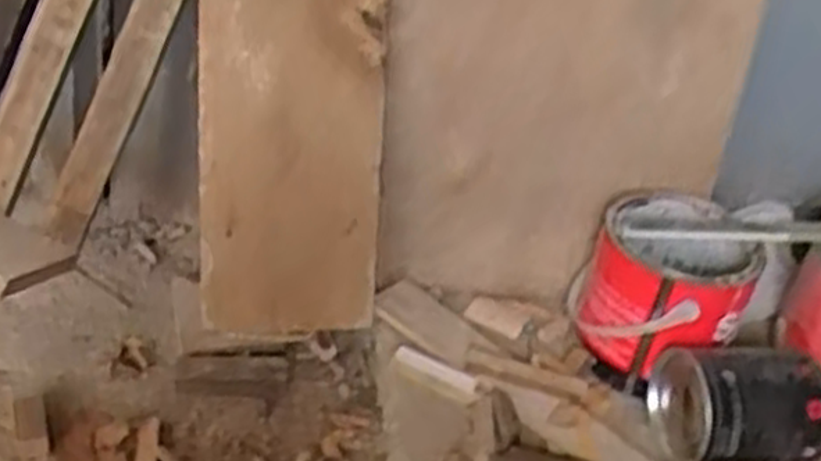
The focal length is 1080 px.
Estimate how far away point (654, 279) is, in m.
1.028
